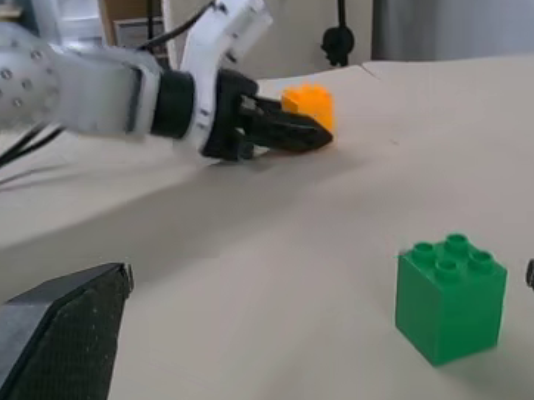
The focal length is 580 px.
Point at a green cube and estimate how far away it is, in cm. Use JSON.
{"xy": [450, 300], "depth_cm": 22.5}
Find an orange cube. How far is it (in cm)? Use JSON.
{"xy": [310, 107], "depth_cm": 46.5}
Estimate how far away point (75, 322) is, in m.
0.08
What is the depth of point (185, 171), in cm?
43.1
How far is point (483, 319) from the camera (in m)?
0.24
